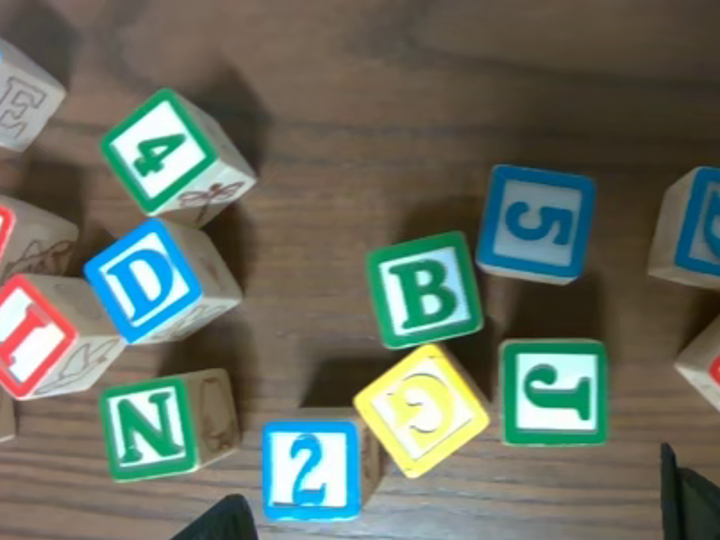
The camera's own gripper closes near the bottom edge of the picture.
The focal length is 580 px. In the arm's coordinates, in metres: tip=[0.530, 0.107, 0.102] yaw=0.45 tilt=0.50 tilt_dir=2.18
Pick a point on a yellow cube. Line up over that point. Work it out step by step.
Yellow cube: pixel (418, 405)
Where the gripper would land: (465, 453)
Offset right in the picture ≈ -0.013 m
Offset up in the picture ≈ 0.014 m
Picture right, in the arm's axes = (cos(yaw), sin(yaw)) = (cos(0.45), sin(0.45)) = (0.900, 0.435)
Picture up, in the arm's axes = (-sin(yaw), cos(yaw)) = (-0.435, 0.900)
Move = offset right × picture right + offset up × picture up = -0.013 × (0.900, 0.435) + 0.014 × (-0.435, 0.900) = (-0.018, 0.007) m
Target = tip + move = (0.530, 0.107) + (-0.018, 0.007) = (0.512, 0.114) m
Length of the move = √((-0.018)² + 0.007²) = 0.019 m
Lined up already (within 0.02 m)? 0.019 < 0.02, so yes
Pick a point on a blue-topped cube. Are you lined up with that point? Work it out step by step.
Blue-topped cube: pixel (542, 202)
Where the gripper would land: (465, 453)
Offset right in the picture ≈ 0.022 m
Offset up in the picture ≈ 0.074 m
Picture right, in the arm's axes = (cos(yaw), sin(yaw)) = (cos(0.45), sin(0.45)) = (0.900, 0.435)
Picture up, in the arm's axes = (-sin(yaw), cos(yaw)) = (-0.435, 0.900)
Move = offset right × picture right + offset up × picture up = 0.022 × (0.900, 0.435) + 0.074 × (-0.435, 0.900) = (-0.012, 0.076) m
Target = tip + move = (0.530, 0.107) + (-0.012, 0.076) = (0.518, 0.183) m
Length of the move = √((-0.012)² + 0.076²) = 0.077 m
Lined up (within 0.02 m)? 0.077 ≥ 0.02, so no
